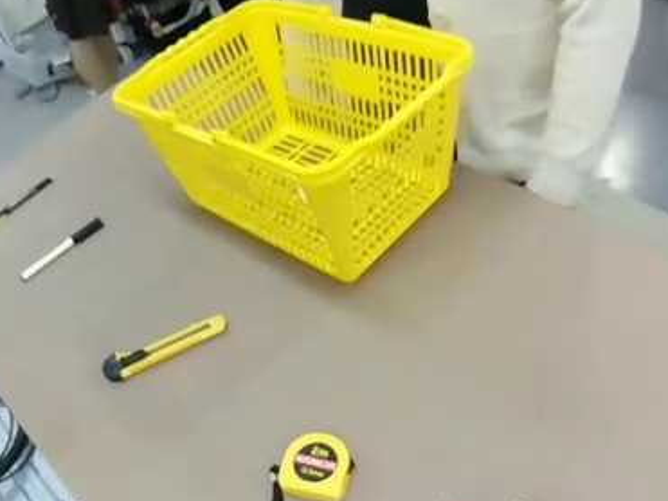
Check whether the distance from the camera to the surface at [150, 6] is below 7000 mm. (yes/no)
yes
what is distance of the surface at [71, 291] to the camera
784 mm
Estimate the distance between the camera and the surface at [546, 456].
528 mm
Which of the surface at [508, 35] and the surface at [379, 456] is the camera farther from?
the surface at [508, 35]
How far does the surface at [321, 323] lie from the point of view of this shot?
676 mm
